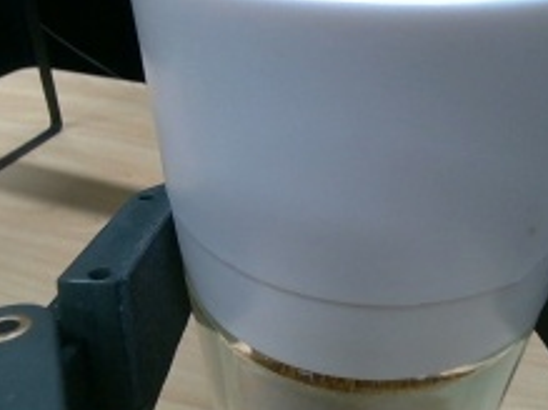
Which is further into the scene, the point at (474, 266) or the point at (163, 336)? The point at (163, 336)
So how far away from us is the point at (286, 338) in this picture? 7.2 cm
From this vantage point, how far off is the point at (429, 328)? 6.7 cm
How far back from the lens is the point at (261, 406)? 8.4 cm
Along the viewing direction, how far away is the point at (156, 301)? 8.1 cm
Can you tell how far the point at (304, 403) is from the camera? 7.8 cm
